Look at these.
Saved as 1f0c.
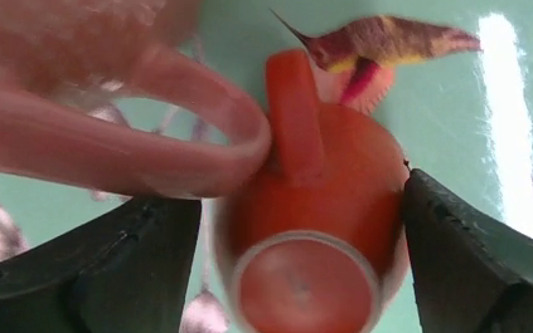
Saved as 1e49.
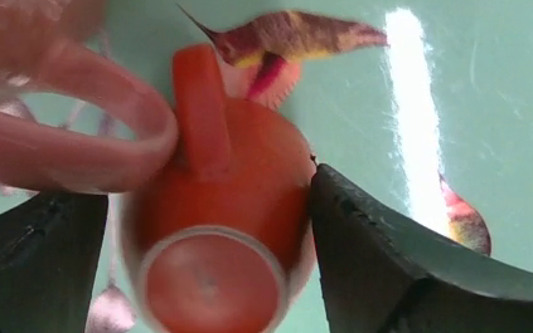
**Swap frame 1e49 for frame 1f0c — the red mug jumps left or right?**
Right.

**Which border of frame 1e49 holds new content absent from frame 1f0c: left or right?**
Right.

